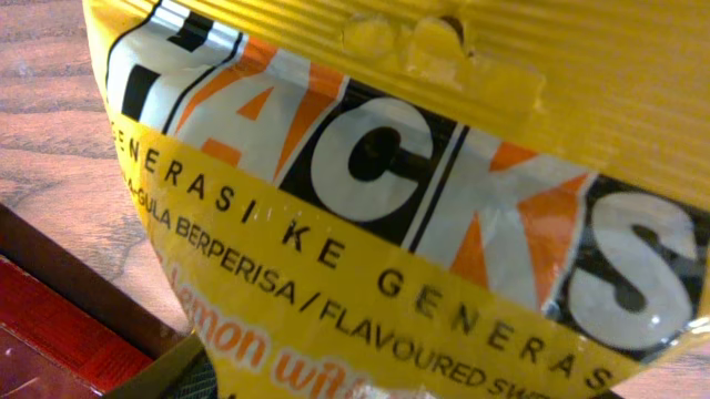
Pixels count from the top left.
### Give me the depth of pixel (597, 67).
0.065 meters.

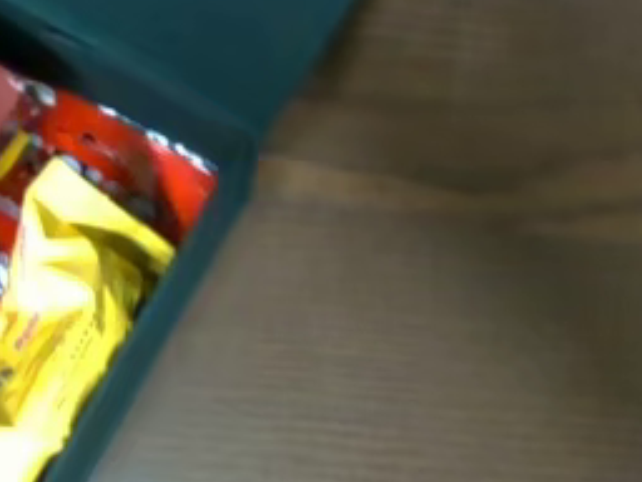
### Give me the depth of pixel (264, 357).
0.325 meters.

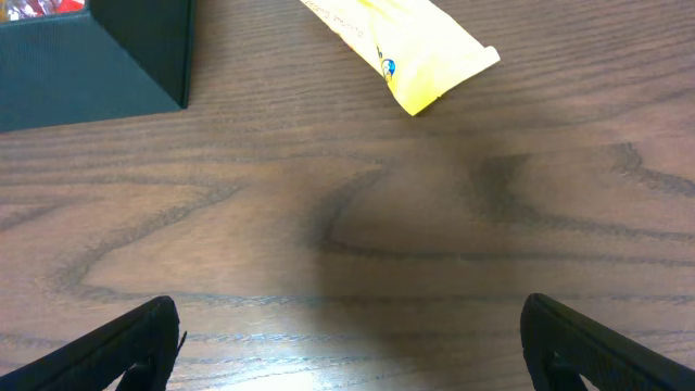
### Give me the depth of pixel (467, 23).
0.223 meters.

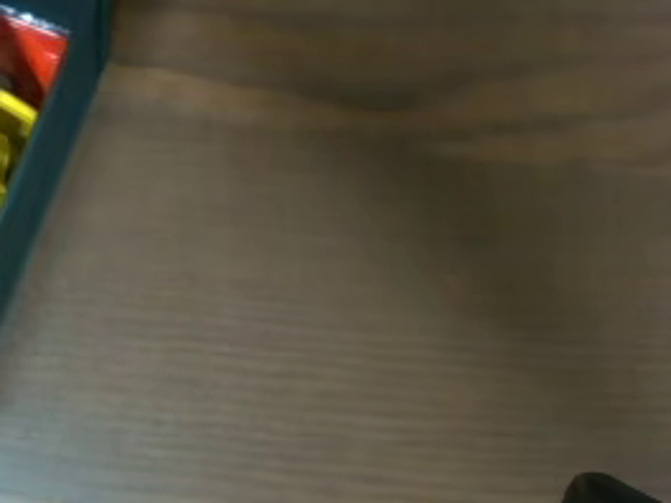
### Give me the depth of pixel (260, 57).
0.337 meters.

